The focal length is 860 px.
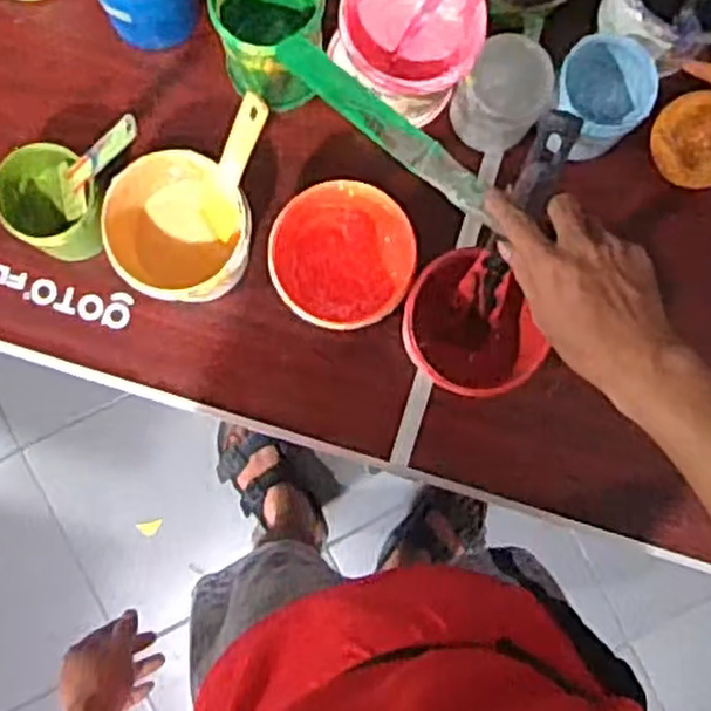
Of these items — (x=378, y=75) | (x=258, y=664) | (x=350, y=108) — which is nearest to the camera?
(x=258, y=664)

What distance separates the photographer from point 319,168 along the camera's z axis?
2.900 feet

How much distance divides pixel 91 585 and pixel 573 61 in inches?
45.23

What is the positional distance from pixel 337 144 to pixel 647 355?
0.451 meters

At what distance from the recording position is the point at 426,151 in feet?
2.171

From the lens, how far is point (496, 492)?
2.809 feet

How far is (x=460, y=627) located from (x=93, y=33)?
2.249 feet

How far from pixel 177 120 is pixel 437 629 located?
0.572m

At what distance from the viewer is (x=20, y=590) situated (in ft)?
4.912

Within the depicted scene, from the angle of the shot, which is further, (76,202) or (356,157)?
(356,157)

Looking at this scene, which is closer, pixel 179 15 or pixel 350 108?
pixel 350 108

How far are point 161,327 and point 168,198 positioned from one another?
128mm

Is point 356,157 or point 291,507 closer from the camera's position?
point 356,157

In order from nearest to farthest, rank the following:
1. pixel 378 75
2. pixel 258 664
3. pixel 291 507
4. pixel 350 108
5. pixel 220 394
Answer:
1. pixel 258 664
2. pixel 350 108
3. pixel 378 75
4. pixel 220 394
5. pixel 291 507

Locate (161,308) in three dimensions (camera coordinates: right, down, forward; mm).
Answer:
(-194, -47, 856)

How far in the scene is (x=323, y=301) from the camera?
0.825m

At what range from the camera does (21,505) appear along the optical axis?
4.931 feet

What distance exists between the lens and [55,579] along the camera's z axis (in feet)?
4.877

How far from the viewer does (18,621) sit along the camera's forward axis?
4.898 feet

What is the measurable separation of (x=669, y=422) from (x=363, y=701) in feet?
0.828

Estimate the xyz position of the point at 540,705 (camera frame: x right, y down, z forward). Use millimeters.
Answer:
(86, 163, 399)

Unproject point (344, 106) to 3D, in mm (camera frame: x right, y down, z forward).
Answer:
(-8, -201, 691)

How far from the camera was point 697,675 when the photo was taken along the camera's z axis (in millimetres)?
1483
